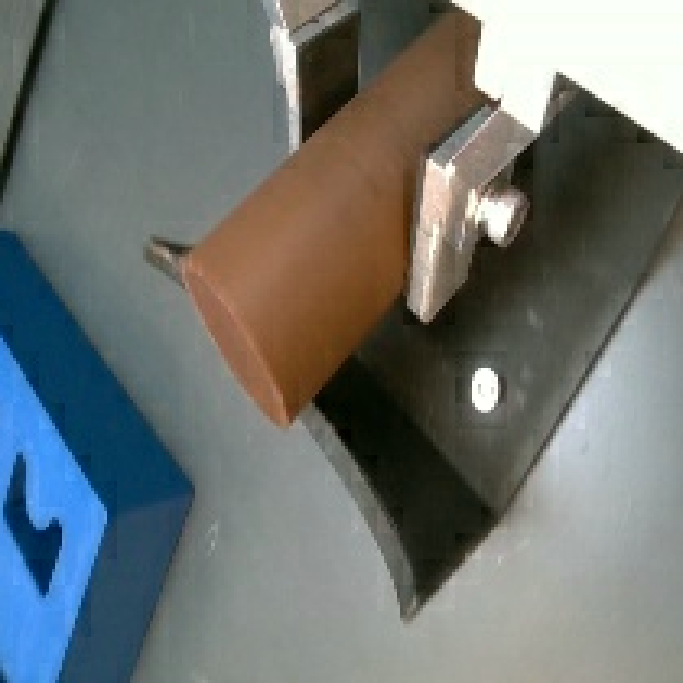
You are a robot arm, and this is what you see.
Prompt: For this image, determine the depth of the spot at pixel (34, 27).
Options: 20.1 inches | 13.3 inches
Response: 13.3 inches

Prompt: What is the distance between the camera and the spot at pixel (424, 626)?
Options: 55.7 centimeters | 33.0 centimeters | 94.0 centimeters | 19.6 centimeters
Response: 19.6 centimeters

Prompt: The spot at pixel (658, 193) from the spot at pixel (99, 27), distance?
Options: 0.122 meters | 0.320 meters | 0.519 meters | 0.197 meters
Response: 0.320 meters

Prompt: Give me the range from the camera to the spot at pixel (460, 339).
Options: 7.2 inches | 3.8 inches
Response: 7.2 inches

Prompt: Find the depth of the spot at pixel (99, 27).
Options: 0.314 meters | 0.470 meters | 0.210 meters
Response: 0.314 meters

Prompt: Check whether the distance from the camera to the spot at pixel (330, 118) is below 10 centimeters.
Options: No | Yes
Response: No

